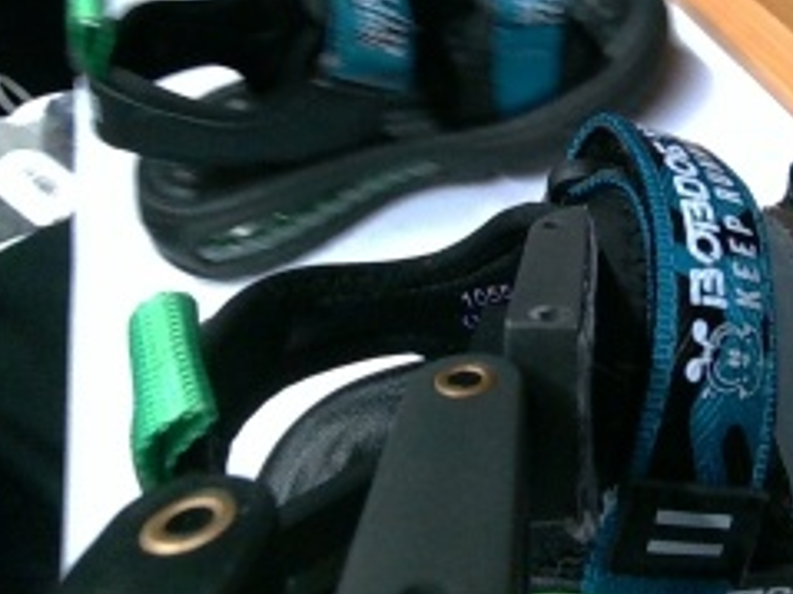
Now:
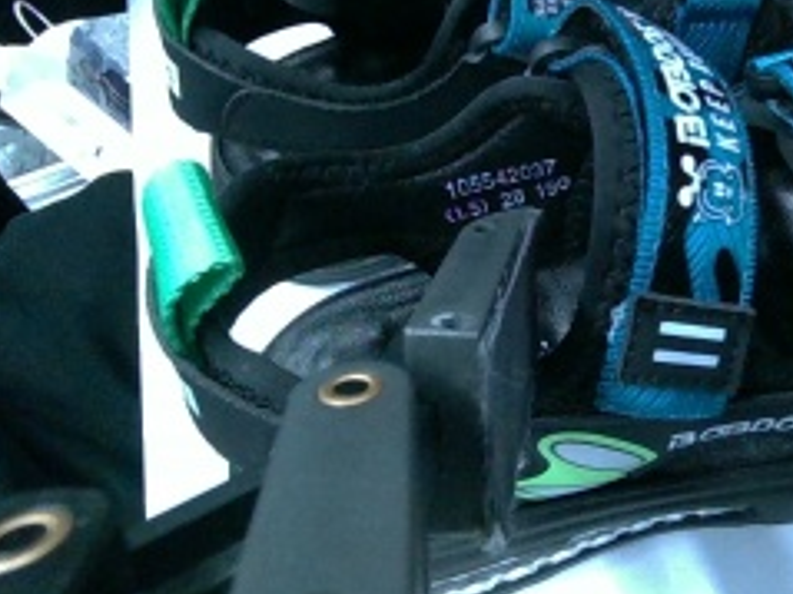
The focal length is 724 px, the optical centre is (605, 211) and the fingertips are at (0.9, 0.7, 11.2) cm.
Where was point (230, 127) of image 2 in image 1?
[140, 144]
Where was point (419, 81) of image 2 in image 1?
[279, 101]
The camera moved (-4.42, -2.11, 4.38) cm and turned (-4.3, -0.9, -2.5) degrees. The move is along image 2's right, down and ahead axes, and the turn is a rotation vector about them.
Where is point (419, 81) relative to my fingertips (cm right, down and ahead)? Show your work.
Match in image 1: (279, 101)
Lens distortion: small
Without the rotation = (279, 101) rotated by (4.3, 0.9, 2.5) degrees = (294, 32)
Shift in x = 294 - 419 = -125 px
Pixels from centre = 294 - 605 = -311 px
Depth = (focal length * move right - pixels from centre * move ahead) / shift = (724 * (-4.42) - (-311) * 4.38) / (-125) = (-3200.08 - (-1362.18)) / (-125) = -1837.9 / (-125) = 14.7 cm
Right of the camera = (x - centre x) * depth / focal length = (419 - 605) * 14.7 / 724 = -3.8 cm
Down from the camera = (y - centre y) * depth / focal length = (81 - 211) * 14.7 / 724 = -2.6 cm
Offset = (right, down, depth) - fingertips = (-3.8, -2.6, 14.7) - (0.9, 0.7, 11.2) = (-4.7, -3.3, 3.5) cm
Between the fingers? no
